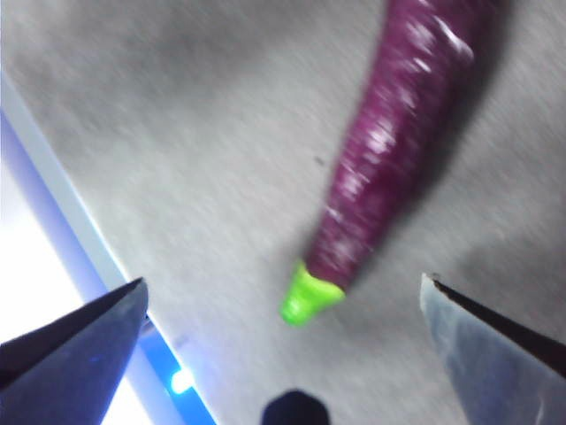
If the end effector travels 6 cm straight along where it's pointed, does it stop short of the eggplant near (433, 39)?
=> no
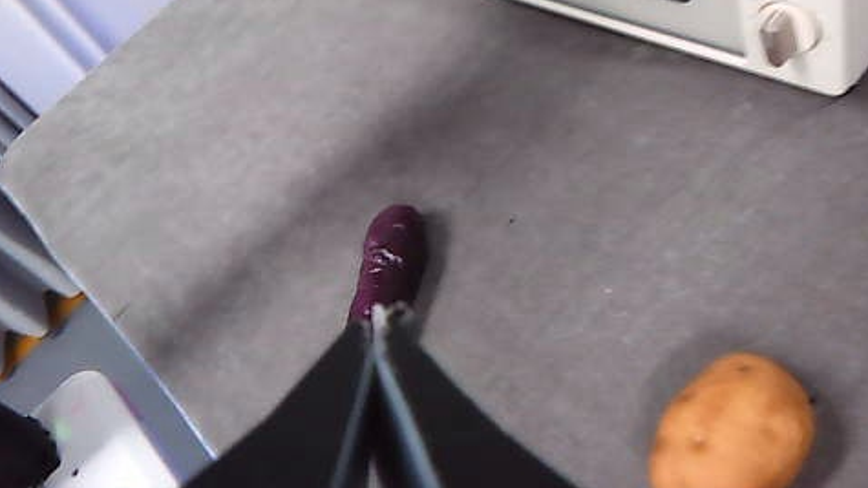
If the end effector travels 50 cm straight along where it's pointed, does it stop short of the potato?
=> no
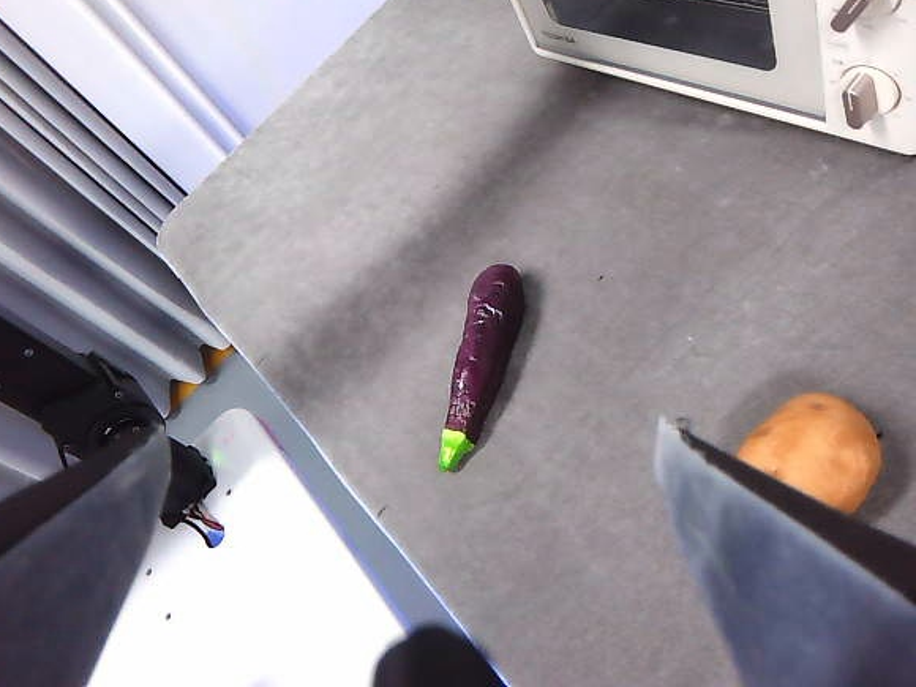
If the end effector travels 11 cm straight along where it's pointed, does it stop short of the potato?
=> yes
